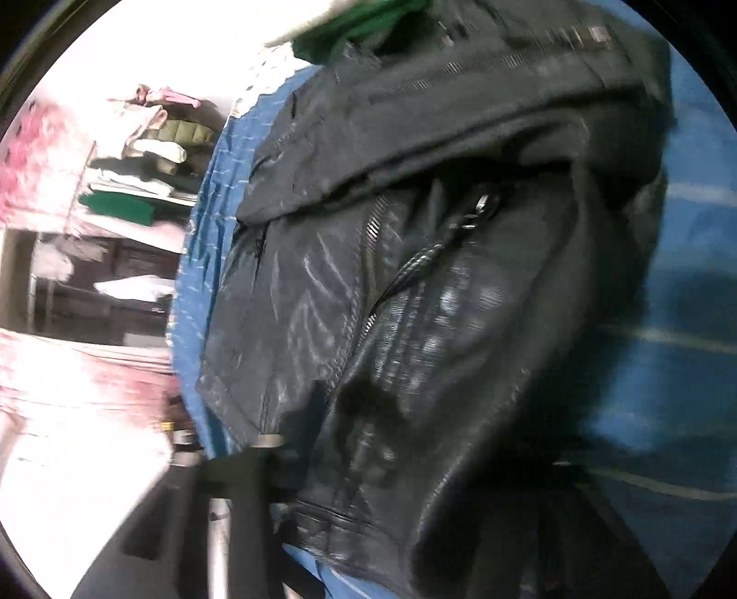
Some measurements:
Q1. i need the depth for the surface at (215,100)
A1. ~126.9 cm.

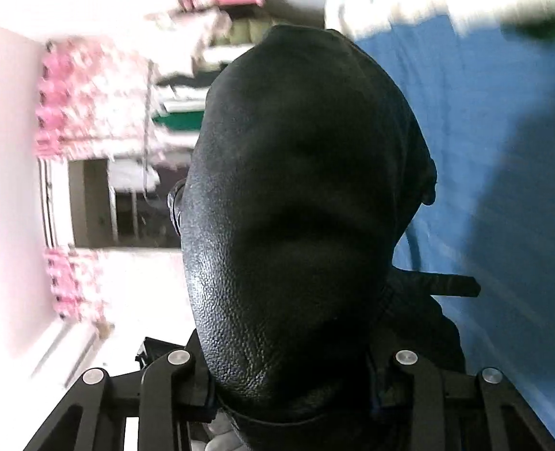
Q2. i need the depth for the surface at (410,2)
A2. ~30.1 cm.

